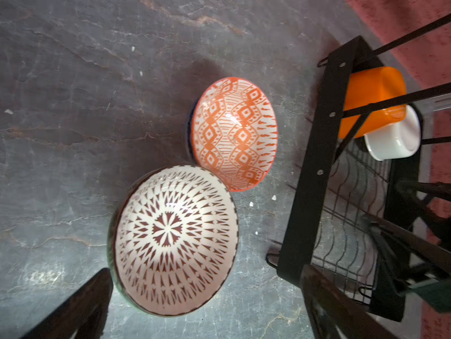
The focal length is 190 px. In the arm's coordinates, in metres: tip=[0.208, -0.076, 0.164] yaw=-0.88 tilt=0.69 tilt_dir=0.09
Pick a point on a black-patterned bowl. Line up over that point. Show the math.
Black-patterned bowl: at (174, 239)
Going straight down, the gripper lands at: (158, 231)
Offset right in the picture ≈ 0.017 m
Offset up in the picture ≈ -0.009 m
Picture right, in the arm's axes = (cos(yaw), sin(yaw)) = (cos(-0.88), sin(-0.88)) = (0.637, -0.771)
Picture up, in the arm's axes = (-sin(yaw), cos(yaw)) = (0.771, 0.637)
Move = offset right × picture right + offset up × picture up = 0.017 × (0.637, -0.771) + (-0.009) × (0.771, 0.637) = (0.004, -0.019) m
Goal = tip + move = (0.208, -0.076) + (0.004, -0.019) = (0.212, -0.095) m
Length of the move = √(0.004² + (-0.019)²) = 0.019 m
Lined up before moving (within 0.02 m)? 0.019 < 0.02, so yes
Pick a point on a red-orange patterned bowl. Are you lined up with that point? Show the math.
Red-orange patterned bowl: at (233, 133)
Going straight down, the gripper lands at: (158, 231)
Offset right in the picture ≈ 0.104 m
Offset up in the picture ≈ 0.109 m
Picture right, in the arm's axes = (cos(yaw), sin(yaw)) = (cos(-0.88), sin(-0.88)) = (0.637, -0.771)
Picture up, in the arm's axes = (-sin(yaw), cos(yaw)) = (0.771, 0.637)
Move = offset right × picture right + offset up × picture up = 0.104 × (0.637, -0.771) + 0.109 × (0.771, 0.637) = (0.150, -0.011) m
Goal = tip + move = (0.208, -0.076) + (0.150, -0.011) = (0.358, -0.087) m
Length of the move = √(0.150² + (-0.011)²) = 0.150 m
Lined up (within 0.02 m)? 0.150 ≥ 0.02, so no
